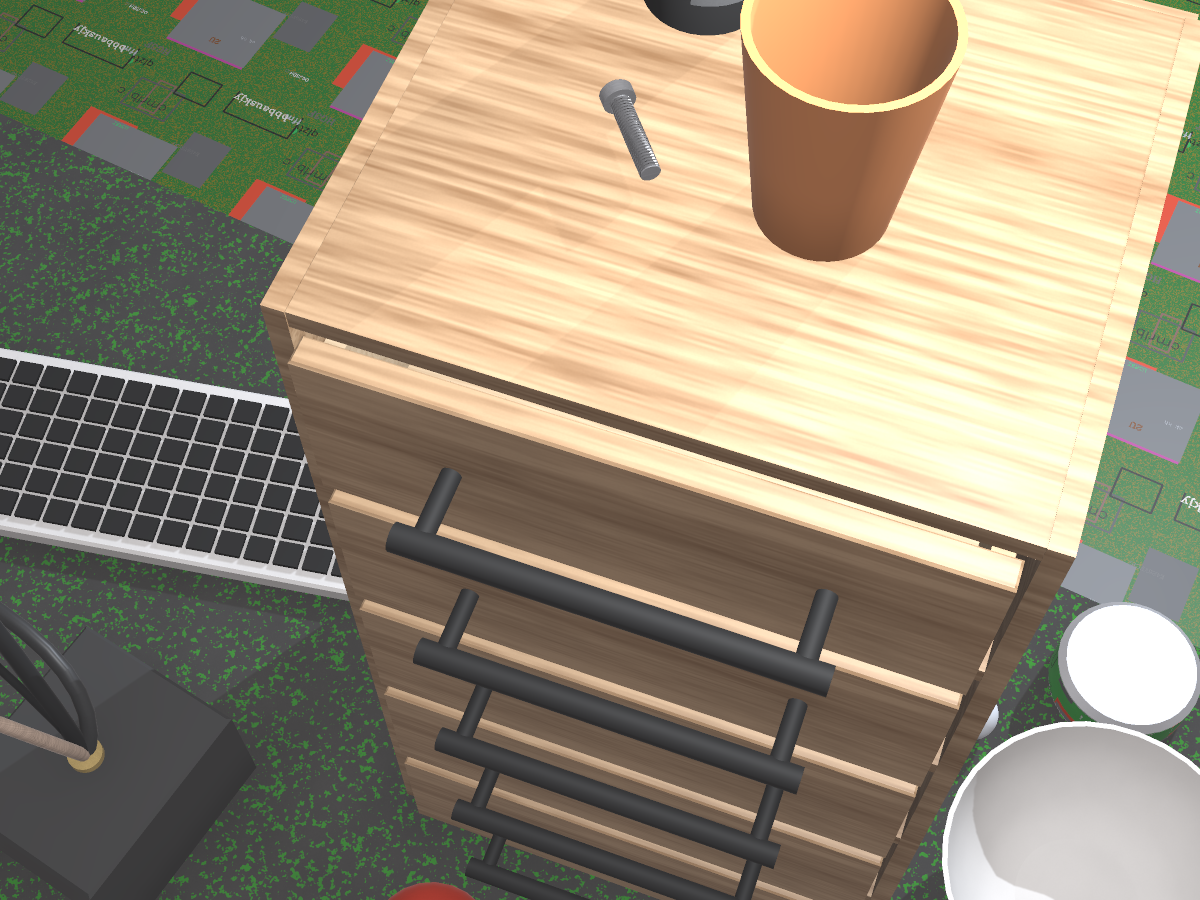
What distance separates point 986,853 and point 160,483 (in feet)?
1.83

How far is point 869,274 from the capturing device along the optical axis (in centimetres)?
58.7

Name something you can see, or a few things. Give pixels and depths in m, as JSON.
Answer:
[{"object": "can", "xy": [1125, 670], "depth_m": 1.025}, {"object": "bolt", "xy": [630, 126], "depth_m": 0.606}]

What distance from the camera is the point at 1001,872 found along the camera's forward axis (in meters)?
0.99

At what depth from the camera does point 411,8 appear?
2344 mm

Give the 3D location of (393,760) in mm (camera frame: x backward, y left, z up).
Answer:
(-1034, 124, -186)

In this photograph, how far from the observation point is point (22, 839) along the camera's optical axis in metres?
0.92

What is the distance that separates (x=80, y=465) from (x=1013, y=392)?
0.73 meters

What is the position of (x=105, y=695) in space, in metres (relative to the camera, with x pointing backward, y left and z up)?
(-0.965, 0.277, -0.137)

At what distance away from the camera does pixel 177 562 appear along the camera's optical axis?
1086mm

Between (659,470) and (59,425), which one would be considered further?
(59,425)

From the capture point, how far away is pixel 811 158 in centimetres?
53.4

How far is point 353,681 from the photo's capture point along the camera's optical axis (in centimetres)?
105.9

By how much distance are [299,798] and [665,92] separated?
557mm

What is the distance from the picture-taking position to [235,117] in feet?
7.38

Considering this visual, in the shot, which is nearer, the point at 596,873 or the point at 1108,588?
the point at 596,873

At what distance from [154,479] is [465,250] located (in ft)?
1.90

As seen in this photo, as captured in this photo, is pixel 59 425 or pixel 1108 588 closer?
pixel 59 425
